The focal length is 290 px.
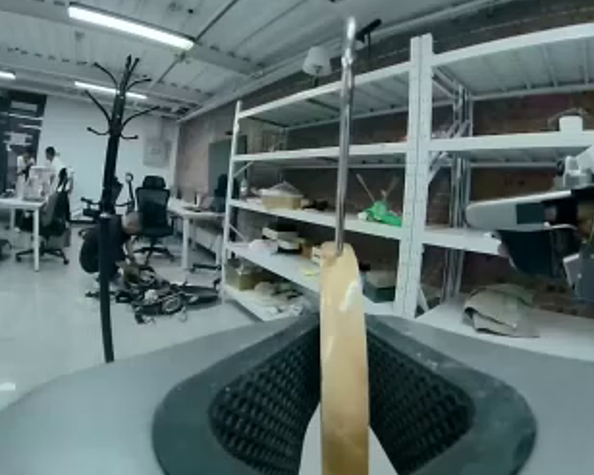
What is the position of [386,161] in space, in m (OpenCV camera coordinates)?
(0.659, -0.550, 2.015)

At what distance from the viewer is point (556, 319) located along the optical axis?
1120 millimetres

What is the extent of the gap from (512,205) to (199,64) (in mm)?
4658

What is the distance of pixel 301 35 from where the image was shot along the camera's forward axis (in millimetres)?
2717

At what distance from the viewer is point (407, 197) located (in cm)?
129.7

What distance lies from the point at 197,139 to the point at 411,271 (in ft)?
17.14

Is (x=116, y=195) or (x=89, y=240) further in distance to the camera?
(x=116, y=195)

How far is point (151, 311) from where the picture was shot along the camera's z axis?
98.09 inches

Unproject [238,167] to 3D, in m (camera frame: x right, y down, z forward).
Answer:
(-0.673, -0.777, 3.195)

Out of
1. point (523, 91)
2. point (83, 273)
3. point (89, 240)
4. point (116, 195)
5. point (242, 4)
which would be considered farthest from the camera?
point (116, 195)

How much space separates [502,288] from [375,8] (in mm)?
2028

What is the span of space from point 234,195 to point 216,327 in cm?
132.8

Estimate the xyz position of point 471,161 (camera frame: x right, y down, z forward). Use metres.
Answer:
(1.064, -0.435, 1.541)

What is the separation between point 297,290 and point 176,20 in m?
3.11

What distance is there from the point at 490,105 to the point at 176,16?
10.227ft

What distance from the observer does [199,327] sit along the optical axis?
2.43 metres

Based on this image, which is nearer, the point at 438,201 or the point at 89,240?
the point at 438,201

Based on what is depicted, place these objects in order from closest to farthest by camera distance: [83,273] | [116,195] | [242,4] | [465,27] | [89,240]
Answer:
1. [465,27]
2. [242,4]
3. [89,240]
4. [83,273]
5. [116,195]

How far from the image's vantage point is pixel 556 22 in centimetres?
101.5

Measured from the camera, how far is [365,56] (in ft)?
7.23

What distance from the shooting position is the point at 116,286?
290.1 centimetres

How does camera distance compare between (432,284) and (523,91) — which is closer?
(523,91)

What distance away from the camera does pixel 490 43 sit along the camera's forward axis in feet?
2.99
